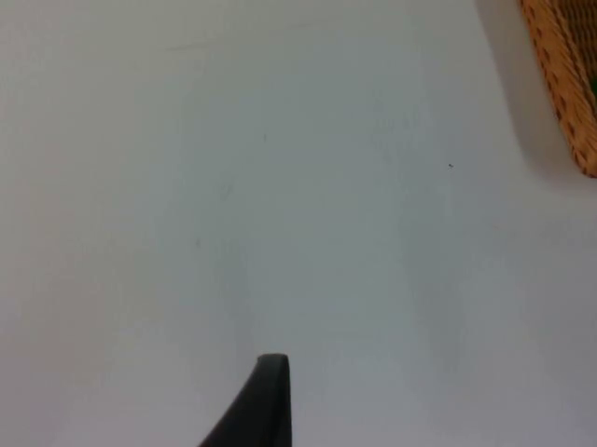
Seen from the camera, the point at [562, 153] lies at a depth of 484 mm.
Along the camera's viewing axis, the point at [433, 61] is 516 mm out.
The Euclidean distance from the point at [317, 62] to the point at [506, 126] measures 172 mm.
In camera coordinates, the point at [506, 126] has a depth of 492 mm.
